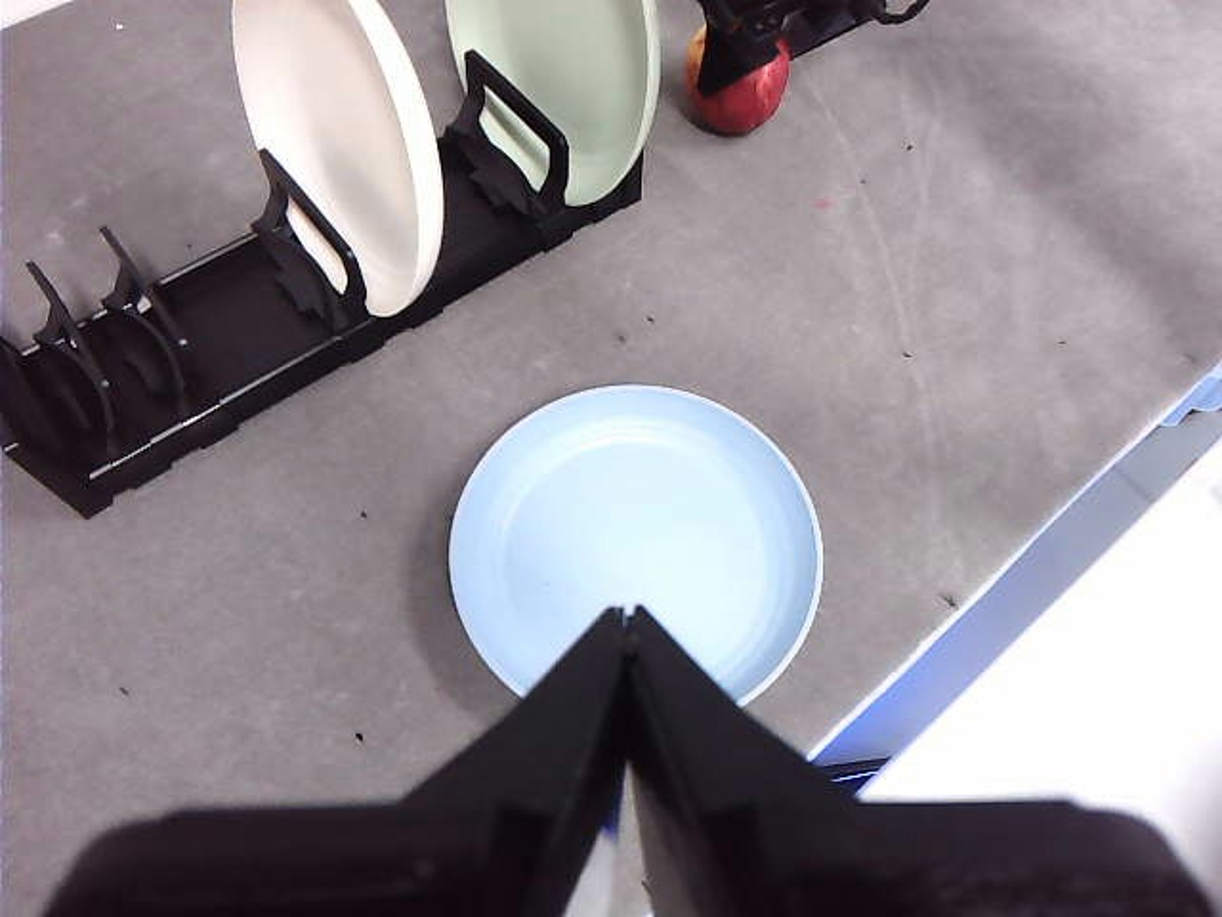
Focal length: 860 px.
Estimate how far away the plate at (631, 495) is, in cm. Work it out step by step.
Real span: about 20.0 cm
Edge pixels: (452, 534), (820, 549)
Apparent span = sqrt((820 - 452)^2 + (549 - 534)^2) = 368 px
Distance = focal length * real span / apparent span = 860 * 20.0 / 368 = 46.7 cm
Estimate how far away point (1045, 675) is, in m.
0.466
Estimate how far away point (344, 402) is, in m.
0.526
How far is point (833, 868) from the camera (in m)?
0.052
